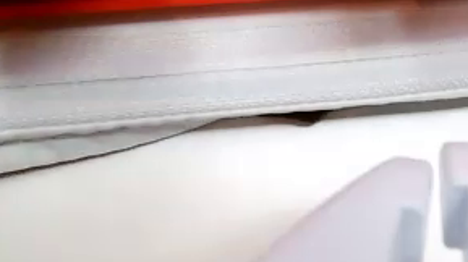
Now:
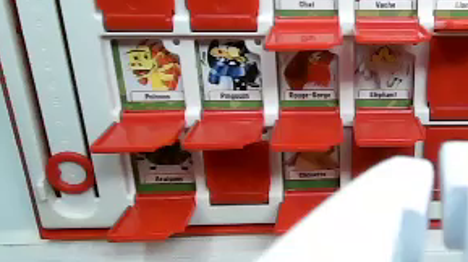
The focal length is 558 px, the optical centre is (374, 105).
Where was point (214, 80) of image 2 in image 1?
out of view
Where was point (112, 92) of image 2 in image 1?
out of view
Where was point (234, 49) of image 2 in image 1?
out of view
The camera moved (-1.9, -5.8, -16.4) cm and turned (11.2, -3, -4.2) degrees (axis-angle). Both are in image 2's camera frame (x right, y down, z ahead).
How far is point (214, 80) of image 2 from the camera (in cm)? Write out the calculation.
Match in image 1: out of view, so can't triangulate
Depth by eye ≈ 23.7 cm
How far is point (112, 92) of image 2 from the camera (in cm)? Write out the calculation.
Match in image 1: out of view, so can't triangulate
Depth by eye ≈ 23.1 cm
